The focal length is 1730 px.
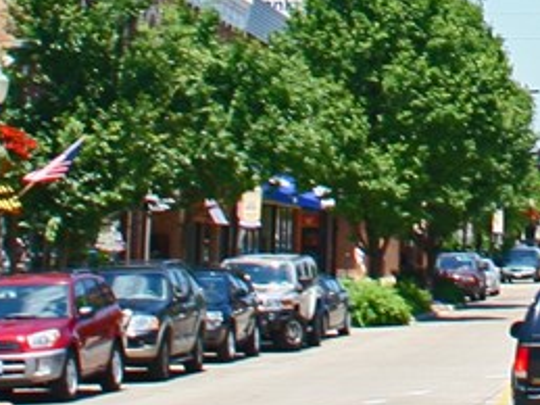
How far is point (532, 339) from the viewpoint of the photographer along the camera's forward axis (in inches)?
652

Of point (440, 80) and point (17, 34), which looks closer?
point (17, 34)

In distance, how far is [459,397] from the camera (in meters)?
25.1

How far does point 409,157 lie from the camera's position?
52338 mm

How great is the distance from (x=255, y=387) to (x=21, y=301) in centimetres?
426

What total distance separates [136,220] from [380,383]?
62.5ft

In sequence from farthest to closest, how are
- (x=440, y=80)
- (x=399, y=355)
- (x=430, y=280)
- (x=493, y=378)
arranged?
1. (x=430, y=280)
2. (x=440, y=80)
3. (x=399, y=355)
4. (x=493, y=378)

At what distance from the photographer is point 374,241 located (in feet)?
181

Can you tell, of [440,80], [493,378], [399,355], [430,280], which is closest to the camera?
[493,378]

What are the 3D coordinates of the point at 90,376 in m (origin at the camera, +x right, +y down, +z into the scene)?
(-2.74, 2.66, 26.27)

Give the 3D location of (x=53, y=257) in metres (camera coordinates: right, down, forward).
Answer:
(-4.59, 1.17, 36.41)

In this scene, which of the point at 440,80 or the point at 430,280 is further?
the point at 430,280

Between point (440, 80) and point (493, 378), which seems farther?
point (440, 80)

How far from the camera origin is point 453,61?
175ft

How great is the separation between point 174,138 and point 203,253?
21.8 meters

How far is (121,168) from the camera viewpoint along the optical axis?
31.8 meters

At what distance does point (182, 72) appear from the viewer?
33.0m

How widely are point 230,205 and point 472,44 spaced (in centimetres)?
1773

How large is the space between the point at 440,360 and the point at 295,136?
9336 millimetres

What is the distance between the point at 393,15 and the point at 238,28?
19.2ft

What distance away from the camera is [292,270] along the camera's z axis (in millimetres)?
38878

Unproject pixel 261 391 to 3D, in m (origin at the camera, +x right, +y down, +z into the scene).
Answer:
(-0.13, 2.89, 26.46)

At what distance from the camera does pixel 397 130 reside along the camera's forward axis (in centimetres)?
5284
